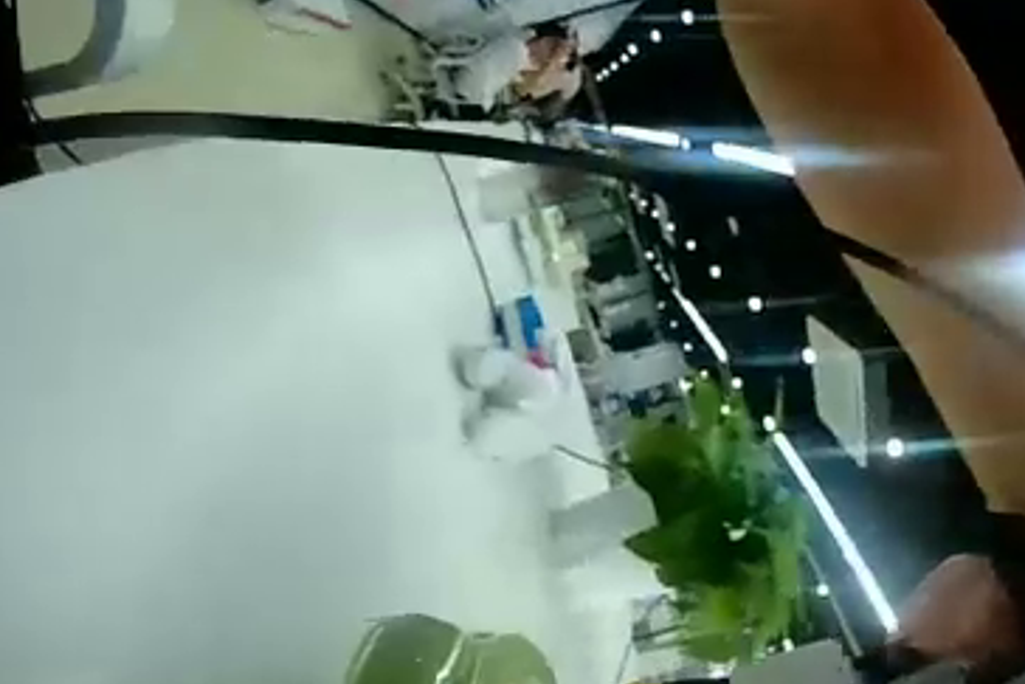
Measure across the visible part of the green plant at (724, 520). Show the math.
True size: about 17.6 cm
Endpoints: (648, 562), (785, 488)
Size in pixels = sqrt((785 - 648)^2 + (562 - 488)^2) = 156 px
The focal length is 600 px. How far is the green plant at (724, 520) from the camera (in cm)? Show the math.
Depth = focal length * true size / size in pixels = 600 * 17.6 / 156 = 67.7 cm
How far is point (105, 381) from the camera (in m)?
0.128
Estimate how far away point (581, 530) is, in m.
0.724
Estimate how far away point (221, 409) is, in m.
0.182
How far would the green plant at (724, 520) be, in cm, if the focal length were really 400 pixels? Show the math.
Depth = focal length * true size / size in pixels = 400 * 17.6 / 156 = 45.1 cm
